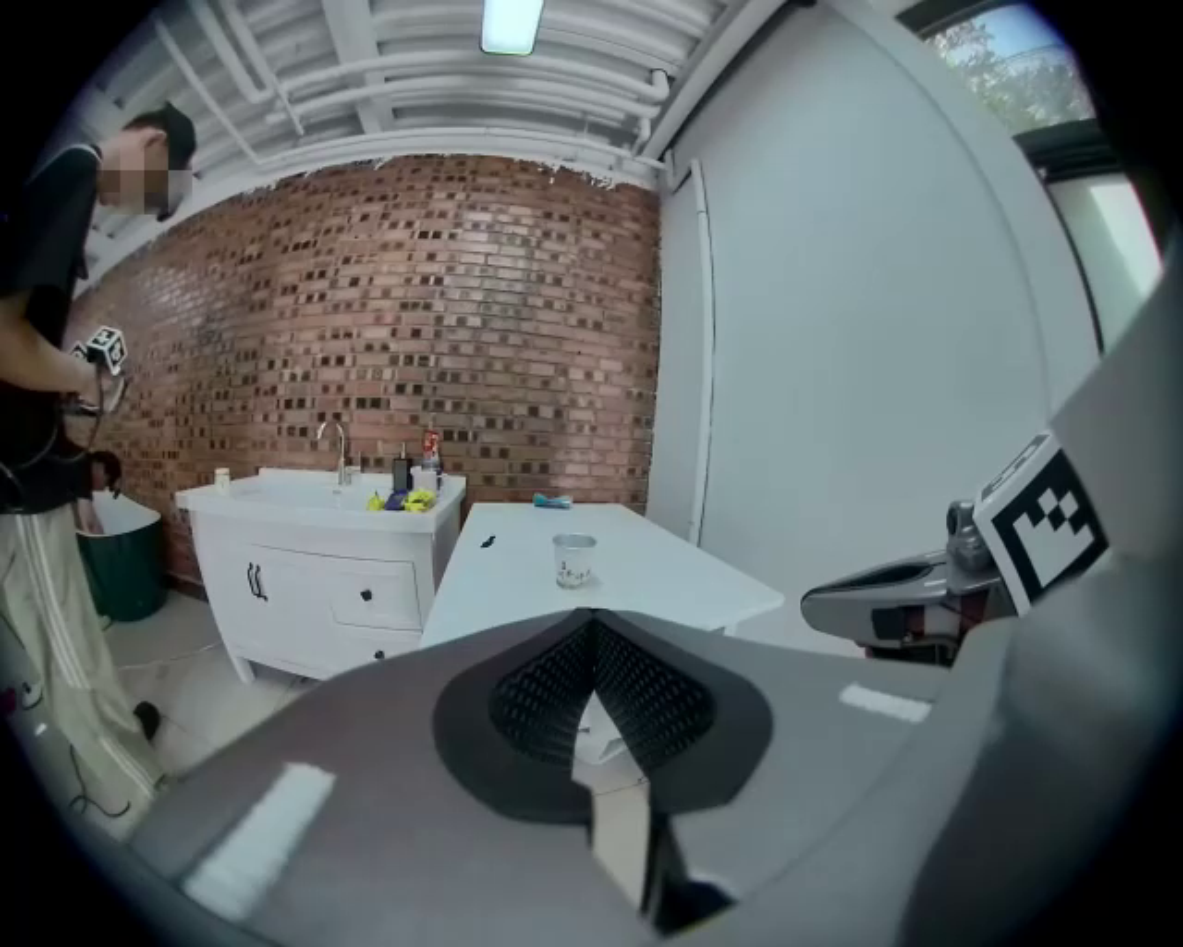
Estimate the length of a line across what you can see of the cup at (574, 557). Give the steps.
Real span ≈ 9.4 cm
Edges: (574, 533), (574, 587)
Span in the image = 587 - 533 = 54 px
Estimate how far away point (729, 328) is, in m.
0.824
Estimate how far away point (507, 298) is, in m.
1.058
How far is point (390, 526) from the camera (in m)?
0.610
